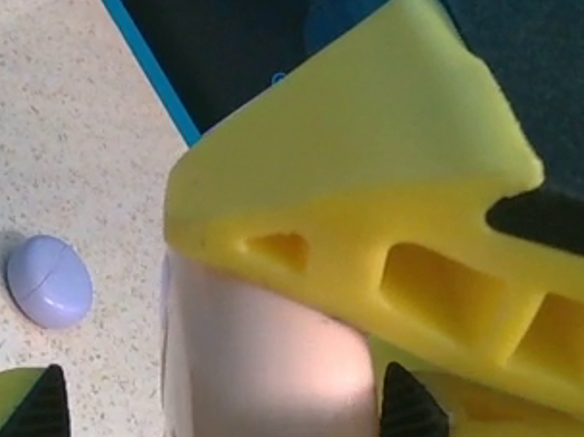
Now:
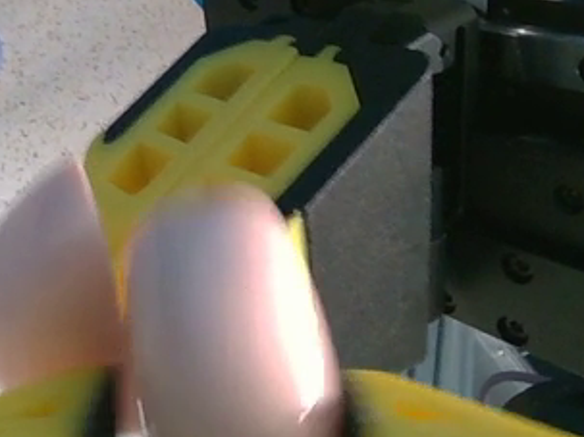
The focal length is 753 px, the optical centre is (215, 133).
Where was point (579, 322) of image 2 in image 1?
moved
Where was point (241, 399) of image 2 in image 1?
moved
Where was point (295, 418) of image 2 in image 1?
moved
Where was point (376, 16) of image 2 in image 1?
moved
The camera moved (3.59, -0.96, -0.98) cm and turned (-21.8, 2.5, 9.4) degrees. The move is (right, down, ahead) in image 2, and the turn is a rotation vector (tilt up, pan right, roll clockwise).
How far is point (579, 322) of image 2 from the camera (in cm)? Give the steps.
In image 1: it moved, so can't triangulate
Depth ≈ 13.6 cm
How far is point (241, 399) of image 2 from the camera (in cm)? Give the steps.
In image 1: it moved, so can't triangulate
Depth ≈ 7.3 cm
